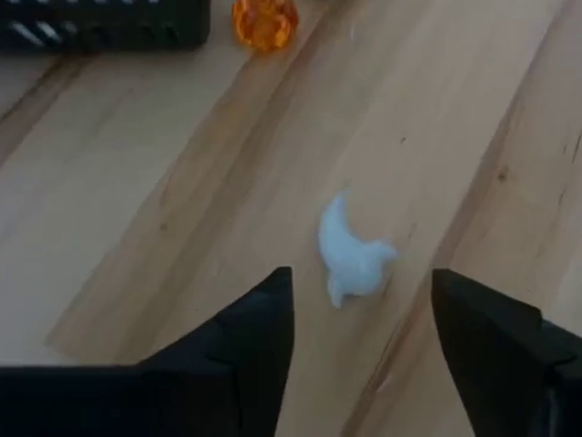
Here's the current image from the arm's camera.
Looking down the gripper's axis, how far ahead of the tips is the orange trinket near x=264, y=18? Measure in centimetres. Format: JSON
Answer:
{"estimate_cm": 5.8}
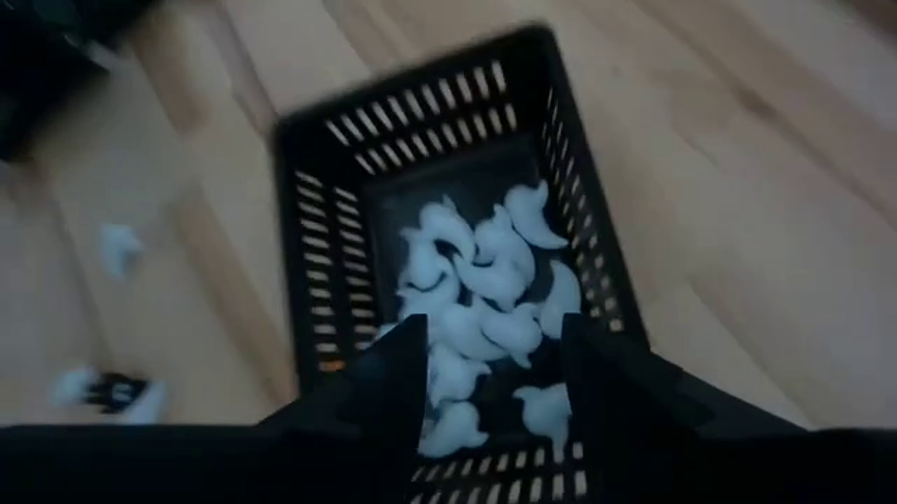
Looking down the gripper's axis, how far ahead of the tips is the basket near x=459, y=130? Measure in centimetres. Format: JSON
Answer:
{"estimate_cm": 10.7}
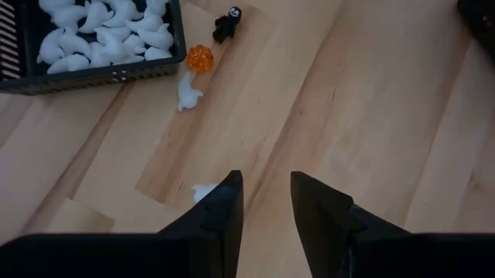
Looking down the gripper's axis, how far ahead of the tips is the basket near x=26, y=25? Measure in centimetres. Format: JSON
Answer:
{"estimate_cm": 14.0}
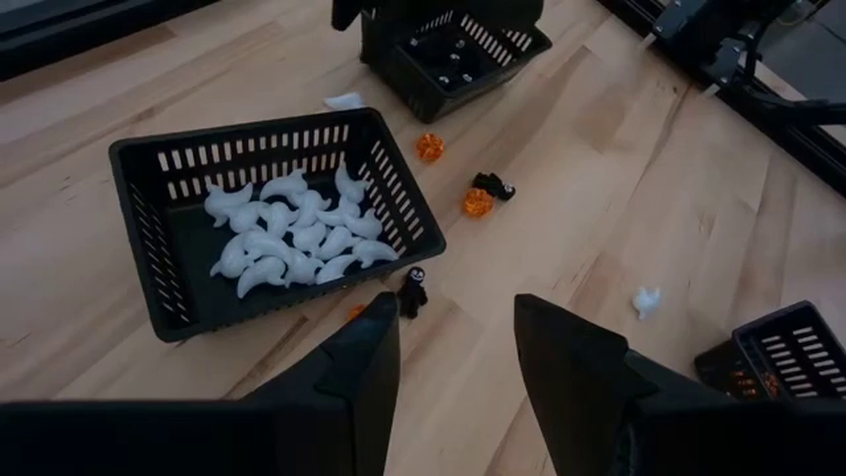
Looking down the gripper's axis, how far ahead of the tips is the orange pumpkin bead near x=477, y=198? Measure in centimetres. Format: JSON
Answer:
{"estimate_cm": 24.3}
